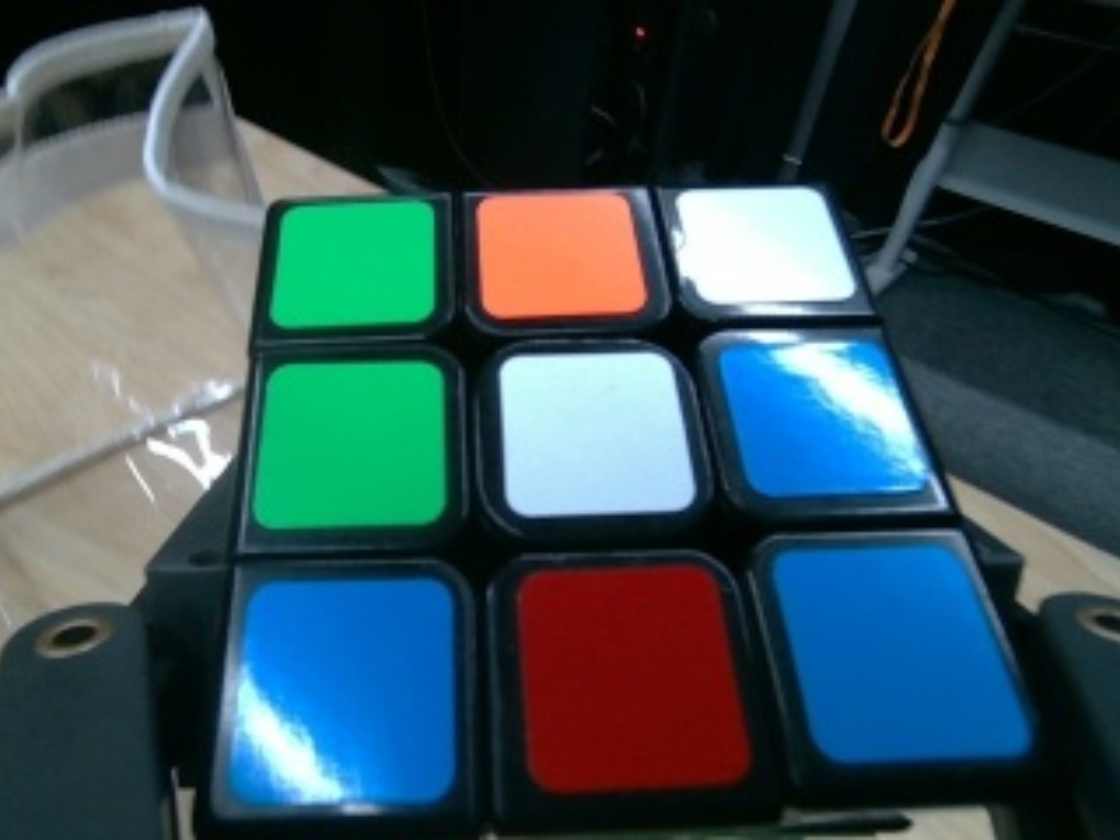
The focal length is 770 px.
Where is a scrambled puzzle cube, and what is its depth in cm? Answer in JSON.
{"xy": [600, 509], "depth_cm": 6.9}
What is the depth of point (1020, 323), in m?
1.804
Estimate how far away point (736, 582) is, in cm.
6.7
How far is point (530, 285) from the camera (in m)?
0.083
